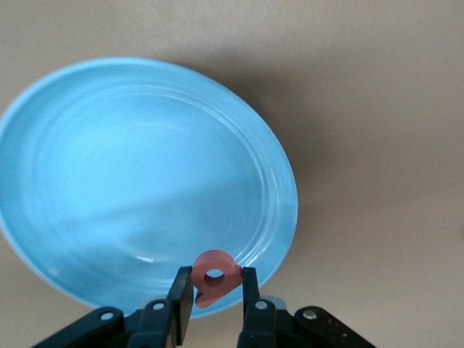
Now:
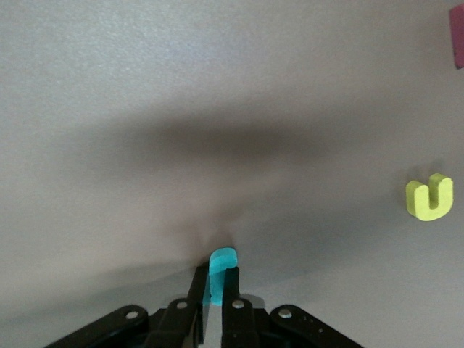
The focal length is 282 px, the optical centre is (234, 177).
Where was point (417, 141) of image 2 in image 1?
out of view
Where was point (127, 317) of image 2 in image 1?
on the gripper
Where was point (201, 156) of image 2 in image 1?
out of view
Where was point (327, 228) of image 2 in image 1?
out of view
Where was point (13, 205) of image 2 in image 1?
[414, 243]
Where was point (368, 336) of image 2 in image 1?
out of view
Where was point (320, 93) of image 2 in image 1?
out of view
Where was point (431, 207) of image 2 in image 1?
out of view
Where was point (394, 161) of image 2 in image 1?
out of view
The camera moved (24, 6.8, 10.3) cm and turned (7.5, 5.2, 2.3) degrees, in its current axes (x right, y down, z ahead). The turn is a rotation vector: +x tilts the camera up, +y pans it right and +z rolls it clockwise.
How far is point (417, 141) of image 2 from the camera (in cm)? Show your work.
In image 1: out of view, so can't triangulate
Depth by eye ≈ 15.4 cm
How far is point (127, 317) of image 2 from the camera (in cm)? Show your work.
In image 1: it moves with the camera, so can't triangulate
Depth by eye ≈ 10.7 cm
